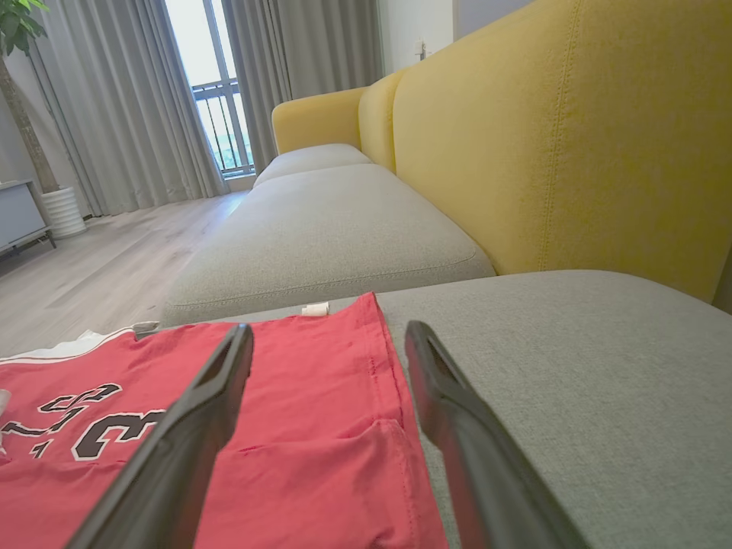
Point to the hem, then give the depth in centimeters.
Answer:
[384,488], 18.2 centimeters

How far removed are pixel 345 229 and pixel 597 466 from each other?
0.545m

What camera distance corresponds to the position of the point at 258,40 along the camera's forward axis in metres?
3.143

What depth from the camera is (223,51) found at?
3.276 metres

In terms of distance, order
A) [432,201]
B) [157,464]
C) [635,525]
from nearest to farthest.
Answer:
[157,464]
[635,525]
[432,201]

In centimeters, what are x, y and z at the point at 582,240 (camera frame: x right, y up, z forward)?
(29.1, 4.5, 54.4)

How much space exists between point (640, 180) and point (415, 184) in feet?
2.386

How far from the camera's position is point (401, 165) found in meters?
1.421

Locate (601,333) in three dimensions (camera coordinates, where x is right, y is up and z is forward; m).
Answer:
(0.188, -0.048, 0.316)

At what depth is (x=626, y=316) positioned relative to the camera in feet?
1.119

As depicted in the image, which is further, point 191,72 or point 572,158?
point 191,72

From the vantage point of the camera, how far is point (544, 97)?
506mm

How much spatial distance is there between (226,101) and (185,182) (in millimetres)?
827

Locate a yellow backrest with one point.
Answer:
[582, 137]

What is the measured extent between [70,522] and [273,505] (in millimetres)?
110

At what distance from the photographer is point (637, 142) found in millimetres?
496

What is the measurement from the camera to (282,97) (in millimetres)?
3313

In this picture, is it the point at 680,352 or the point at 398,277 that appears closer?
the point at 680,352

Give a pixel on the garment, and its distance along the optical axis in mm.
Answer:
(308, 367), 285 mm

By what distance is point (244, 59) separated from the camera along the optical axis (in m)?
3.185
